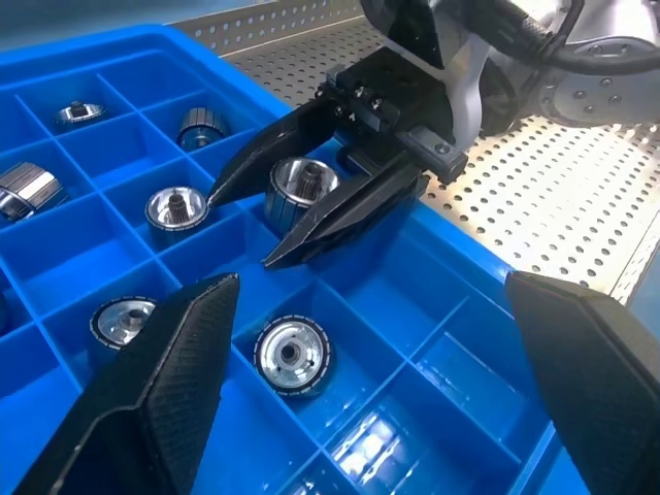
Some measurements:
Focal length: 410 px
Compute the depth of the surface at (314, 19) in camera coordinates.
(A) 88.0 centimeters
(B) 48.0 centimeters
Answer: B
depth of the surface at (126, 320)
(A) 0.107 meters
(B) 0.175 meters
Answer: B
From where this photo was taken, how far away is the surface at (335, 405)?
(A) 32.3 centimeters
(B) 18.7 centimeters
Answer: B
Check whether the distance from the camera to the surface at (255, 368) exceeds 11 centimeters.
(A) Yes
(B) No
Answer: A
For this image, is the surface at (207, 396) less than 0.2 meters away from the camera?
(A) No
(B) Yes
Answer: B
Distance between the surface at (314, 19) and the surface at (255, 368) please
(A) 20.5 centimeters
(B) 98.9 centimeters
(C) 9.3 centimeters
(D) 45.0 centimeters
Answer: D
